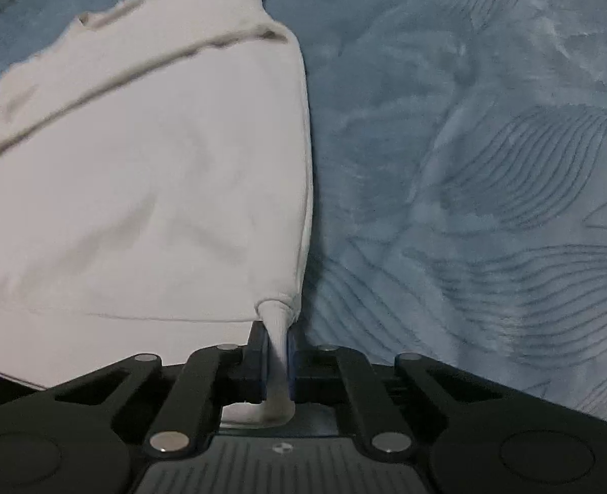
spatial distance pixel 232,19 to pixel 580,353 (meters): 0.390
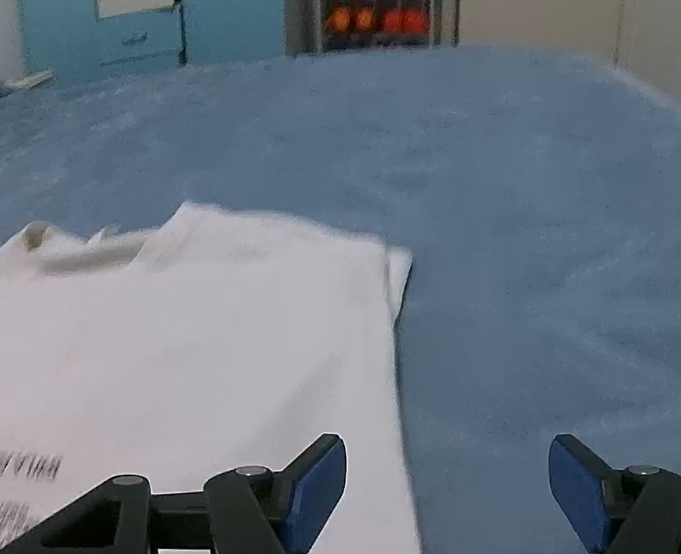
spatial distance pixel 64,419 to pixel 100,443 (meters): 0.032
